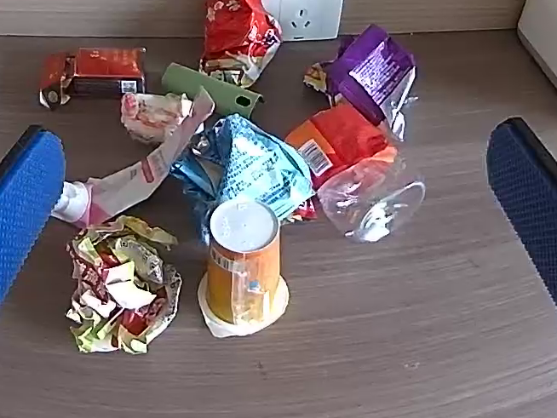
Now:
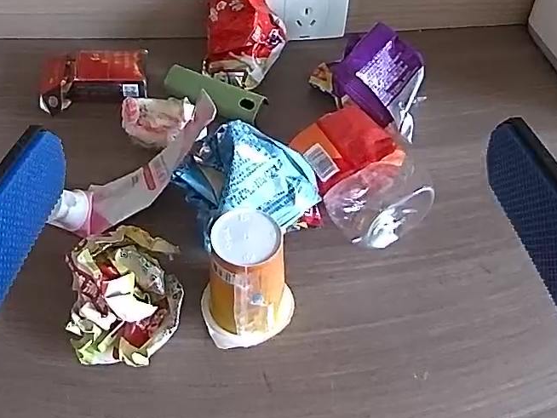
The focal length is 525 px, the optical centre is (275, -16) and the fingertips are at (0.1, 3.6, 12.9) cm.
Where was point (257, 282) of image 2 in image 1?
[254, 269]
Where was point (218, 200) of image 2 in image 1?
[216, 191]
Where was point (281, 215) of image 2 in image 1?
[277, 207]
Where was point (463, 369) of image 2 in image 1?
[452, 360]
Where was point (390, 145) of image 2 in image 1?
[382, 142]
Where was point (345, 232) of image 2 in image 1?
[338, 226]
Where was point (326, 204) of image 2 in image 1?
[320, 198]
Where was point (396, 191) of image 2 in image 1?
[388, 185]
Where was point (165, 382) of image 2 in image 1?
[162, 370]
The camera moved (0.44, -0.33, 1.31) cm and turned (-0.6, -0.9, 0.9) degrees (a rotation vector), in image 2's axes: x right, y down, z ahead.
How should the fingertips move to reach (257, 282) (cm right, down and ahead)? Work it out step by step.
Same point in image 1: (254, 269)
Lens distortion: too large to triangulate
Depth ≈ 23.6 cm
Right of the camera ≈ -0.9 cm
Down from the camera ≈ 15.1 cm
From the fingertips = (right, down, depth) - fingertips = (-0.9, 15.1, 23.6) - (0.1, 3.6, 12.9) = (-1.0, 11.5, 10.7) cm
If I closed now, would that point be between the fingertips? no
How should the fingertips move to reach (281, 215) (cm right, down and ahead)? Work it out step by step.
Same point in image 1: (277, 207)
Lens distortion: noticeable, but triangulation still works here
With the camera's turn undone = (277, 207) rotated by (0.6, 0.9, -0.9) degrees = (289, 200)
Parallax in y = 200 - 215 = -15 px
Pixels from centre = 200 - (-16) = 216 px
Depth = (focal length * move down - pixels from centre * move ahead) / parallax = (525 * (-0.33) - 216 * 1.31) / (-15) = (-173.25 - 282.96) / (-15) = -456.21 / (-15) = 30.4 cm
Right of the camera ≈ 0.4 cm
Down from the camera ≈ 14.4 cm
From the fingertips = (right, down, depth) - fingertips = (0.4, 14.4, 30.4) - (0.1, 3.6, 12.9) = (0.3, 10.8, 17.5) cm
If I closed now, would that point be between the fingertips? no
